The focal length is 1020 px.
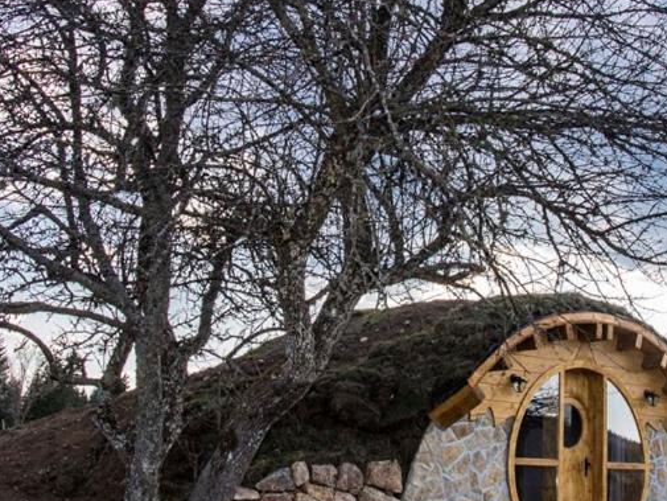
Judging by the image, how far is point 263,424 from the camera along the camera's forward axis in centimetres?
823

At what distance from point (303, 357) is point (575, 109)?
8.63ft

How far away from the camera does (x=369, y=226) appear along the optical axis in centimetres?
670

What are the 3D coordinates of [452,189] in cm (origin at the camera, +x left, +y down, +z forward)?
(-73, -37, 621)

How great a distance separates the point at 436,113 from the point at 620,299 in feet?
5.70

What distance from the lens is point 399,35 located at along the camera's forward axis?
21.8 ft

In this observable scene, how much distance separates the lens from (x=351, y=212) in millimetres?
6464

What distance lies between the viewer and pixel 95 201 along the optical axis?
7775 millimetres

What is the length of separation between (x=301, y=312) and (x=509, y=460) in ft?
22.7

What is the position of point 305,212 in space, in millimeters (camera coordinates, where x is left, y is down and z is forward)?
(191, -269, 7175)

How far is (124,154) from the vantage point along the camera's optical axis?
21.8 ft

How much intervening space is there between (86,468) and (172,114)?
24.9ft

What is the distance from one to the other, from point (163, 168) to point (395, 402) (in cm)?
731

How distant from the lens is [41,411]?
2620 cm

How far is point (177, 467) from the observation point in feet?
42.0

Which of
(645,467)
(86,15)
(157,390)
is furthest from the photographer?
(645,467)

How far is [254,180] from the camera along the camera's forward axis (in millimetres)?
6679

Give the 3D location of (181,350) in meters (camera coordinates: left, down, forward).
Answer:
(1.22, 0.81, 8.37)

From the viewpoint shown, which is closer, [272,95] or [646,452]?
[272,95]

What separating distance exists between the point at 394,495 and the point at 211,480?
444cm

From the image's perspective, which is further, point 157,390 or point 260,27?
point 157,390

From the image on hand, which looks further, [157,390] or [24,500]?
[24,500]

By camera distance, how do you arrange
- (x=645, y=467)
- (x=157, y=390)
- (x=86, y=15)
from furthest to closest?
(x=645, y=467), (x=157, y=390), (x=86, y=15)
